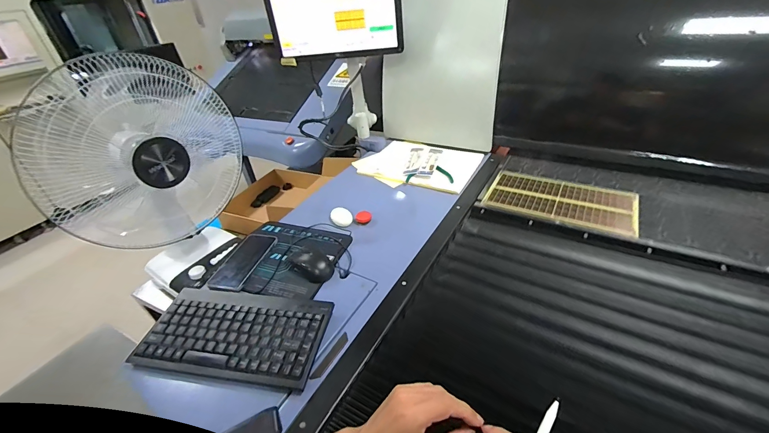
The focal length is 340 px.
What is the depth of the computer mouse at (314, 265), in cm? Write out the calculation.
Edge pixels: (295, 251), (329, 280)
True size ~ 8.8 cm
Size in pixels = sqrt((329 - 295)**2 + (280 - 251)**2) = 45 px
Depth = focal length * true size / size in pixels = 340 * 8.8 / 45 = 66.5 cm
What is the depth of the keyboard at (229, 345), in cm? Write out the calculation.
Edge pixels: (127, 361), (333, 305)
True size ~ 34.7 cm
Size in pixels = sqrt((333 - 127)**2 + (361 - 305)**2) = 213 px
Depth = focal length * true size / size in pixels = 340 * 34.7 / 213 = 55.4 cm
